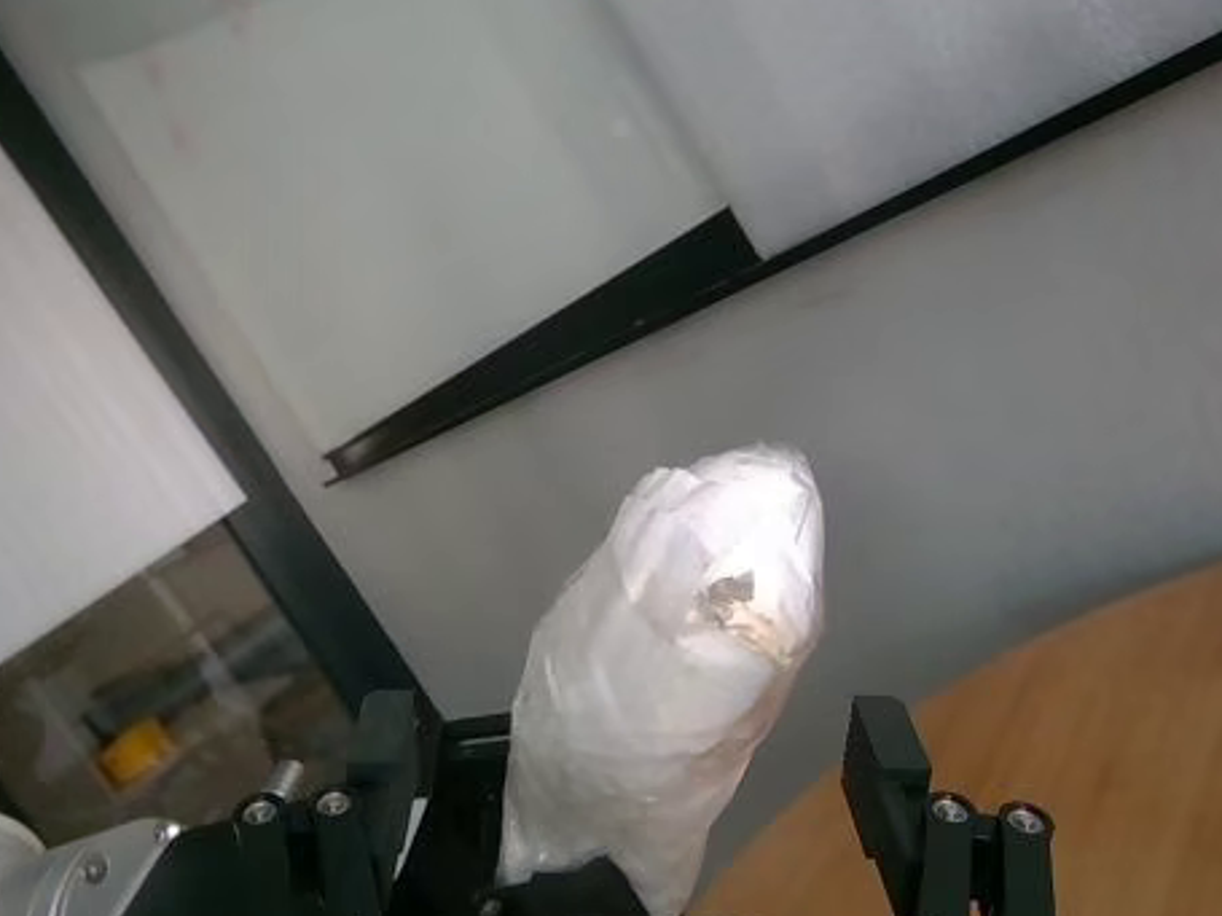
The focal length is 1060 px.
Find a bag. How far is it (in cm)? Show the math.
Pixel: (670, 683)
Endpoints: (547, 616), (773, 729)
Span in pixels = √((773 - 547)² + (729 - 616)²) = 253 px
True span ≈ 4.4 cm
Distance = focal length × true span / span in pixels = 1060 × 4.4 / 253 = 18.4 cm
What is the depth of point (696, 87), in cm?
68.9
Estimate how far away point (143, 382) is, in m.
2.120
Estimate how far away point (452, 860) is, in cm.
25.4
